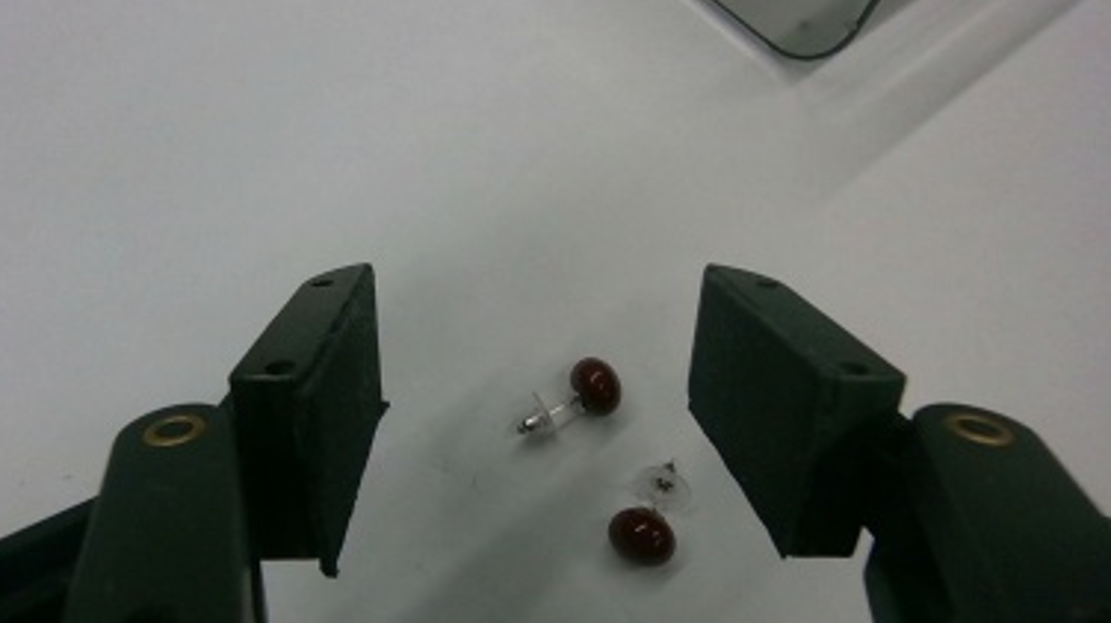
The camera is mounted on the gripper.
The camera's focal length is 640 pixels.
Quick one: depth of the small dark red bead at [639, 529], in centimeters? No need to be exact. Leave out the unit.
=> 11
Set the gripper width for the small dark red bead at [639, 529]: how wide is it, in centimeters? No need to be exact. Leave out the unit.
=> 1
